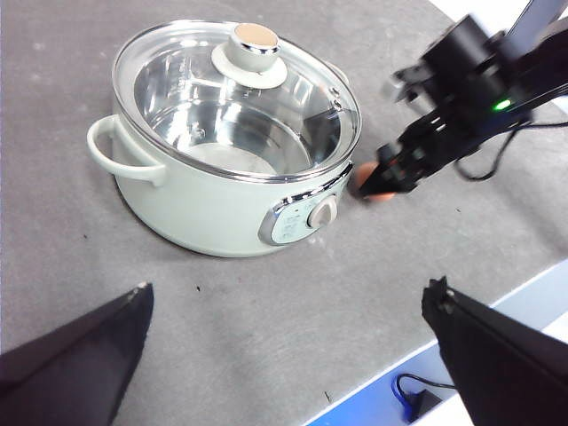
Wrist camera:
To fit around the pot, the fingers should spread 22.1 centimetres.
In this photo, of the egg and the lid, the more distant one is the egg.
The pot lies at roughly 35.0 centimetres from the camera.
